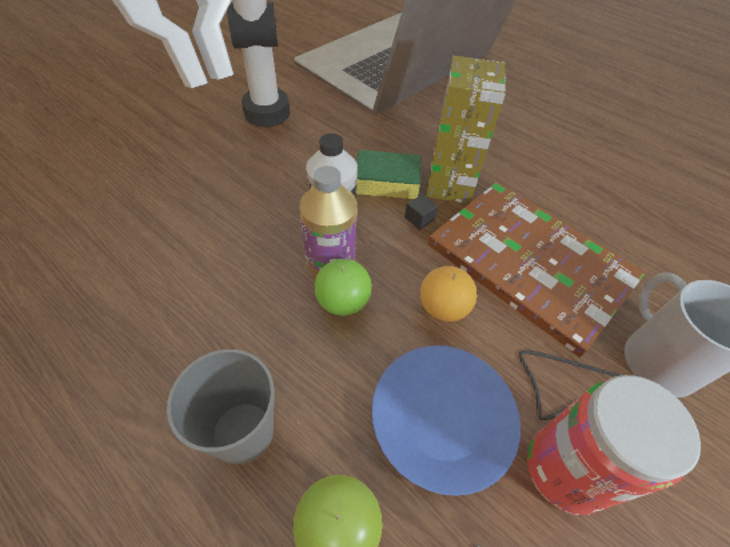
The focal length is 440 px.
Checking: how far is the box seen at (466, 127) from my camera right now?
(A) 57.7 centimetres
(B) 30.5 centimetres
A
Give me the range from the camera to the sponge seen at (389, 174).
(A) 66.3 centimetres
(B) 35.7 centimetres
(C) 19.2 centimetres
A
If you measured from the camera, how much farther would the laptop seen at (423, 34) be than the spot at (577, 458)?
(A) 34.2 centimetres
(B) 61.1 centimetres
A
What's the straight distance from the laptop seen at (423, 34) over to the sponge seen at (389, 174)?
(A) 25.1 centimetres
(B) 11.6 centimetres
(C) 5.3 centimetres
A
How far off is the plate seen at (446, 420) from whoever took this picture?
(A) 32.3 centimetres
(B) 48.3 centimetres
B
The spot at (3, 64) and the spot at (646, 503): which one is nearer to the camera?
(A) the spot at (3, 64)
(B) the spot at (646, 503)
B
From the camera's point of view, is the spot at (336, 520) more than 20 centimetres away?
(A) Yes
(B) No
A
